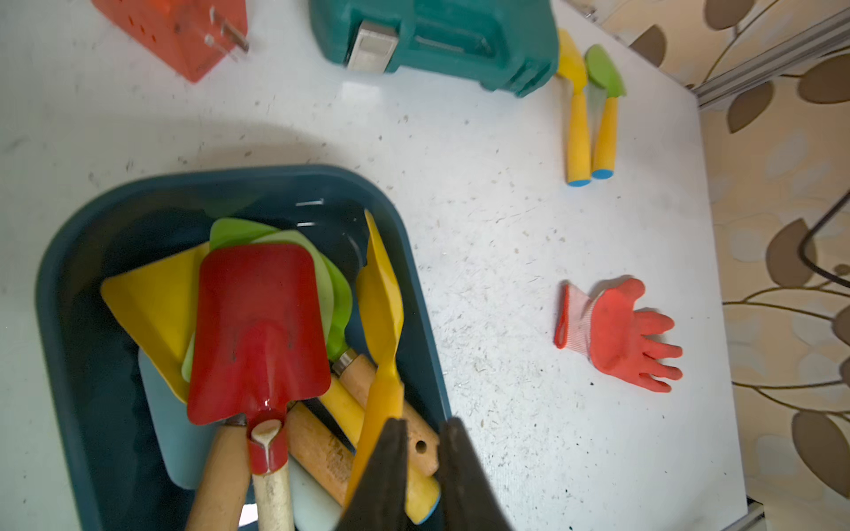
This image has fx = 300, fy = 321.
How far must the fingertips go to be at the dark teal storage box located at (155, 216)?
17.1 centimetres
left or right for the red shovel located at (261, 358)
left
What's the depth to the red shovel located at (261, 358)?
15.8 centimetres
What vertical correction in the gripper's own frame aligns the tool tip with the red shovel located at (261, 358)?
2.5 centimetres down
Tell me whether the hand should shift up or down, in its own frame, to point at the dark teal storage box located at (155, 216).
up
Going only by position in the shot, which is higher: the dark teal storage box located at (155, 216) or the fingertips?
the dark teal storage box located at (155, 216)
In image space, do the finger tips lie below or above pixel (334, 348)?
below
